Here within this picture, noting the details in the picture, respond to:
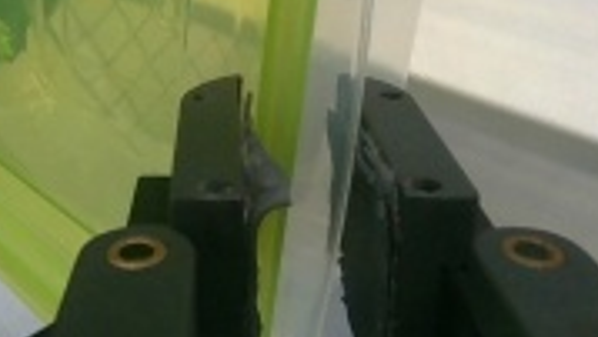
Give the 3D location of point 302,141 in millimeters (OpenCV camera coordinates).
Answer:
(0, -3, 92)

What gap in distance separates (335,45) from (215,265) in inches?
1.20

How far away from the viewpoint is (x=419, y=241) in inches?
2.99

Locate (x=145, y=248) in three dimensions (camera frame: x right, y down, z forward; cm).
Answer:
(-1.5, 0.8, 7.0)

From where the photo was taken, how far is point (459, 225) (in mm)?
76

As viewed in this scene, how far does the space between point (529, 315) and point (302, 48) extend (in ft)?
0.133

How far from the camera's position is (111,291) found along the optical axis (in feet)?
0.207

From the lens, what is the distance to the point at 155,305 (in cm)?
6.1

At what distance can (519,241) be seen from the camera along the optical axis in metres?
0.074

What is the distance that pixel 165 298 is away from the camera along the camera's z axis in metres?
0.062

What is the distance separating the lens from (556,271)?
6.9 cm

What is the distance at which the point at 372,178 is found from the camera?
0.085 metres

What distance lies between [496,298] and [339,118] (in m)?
0.034

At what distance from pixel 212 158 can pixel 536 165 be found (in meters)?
0.326
